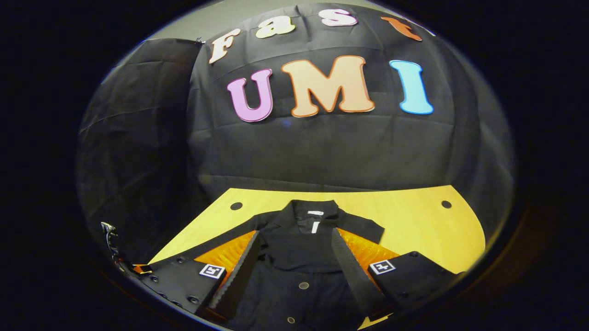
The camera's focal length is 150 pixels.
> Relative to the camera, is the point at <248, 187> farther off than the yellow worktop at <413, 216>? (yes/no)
Yes.
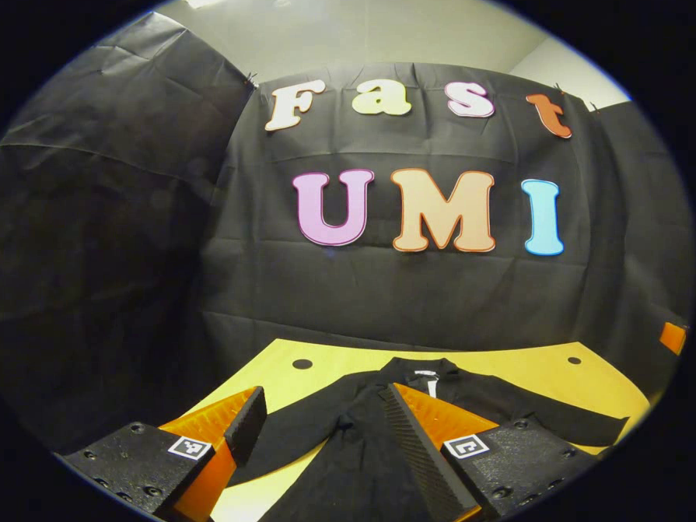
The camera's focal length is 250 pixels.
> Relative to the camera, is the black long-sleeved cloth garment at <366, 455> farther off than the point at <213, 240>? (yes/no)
No.
